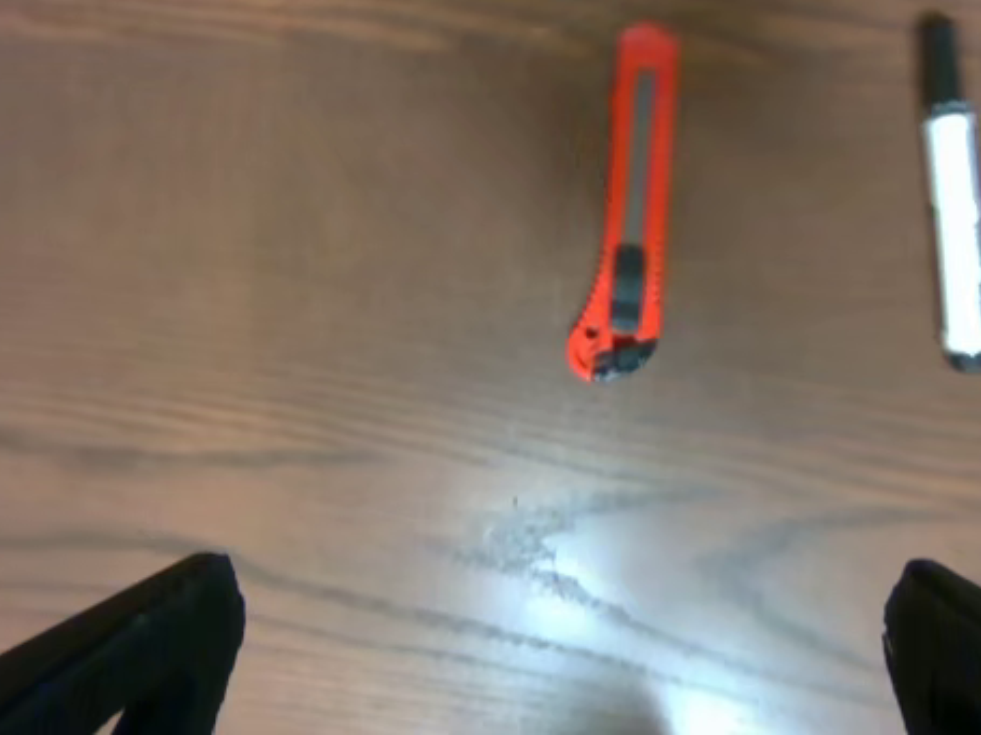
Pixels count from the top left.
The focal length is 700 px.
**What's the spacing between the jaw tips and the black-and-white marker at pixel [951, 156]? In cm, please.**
roughly 26.2 cm

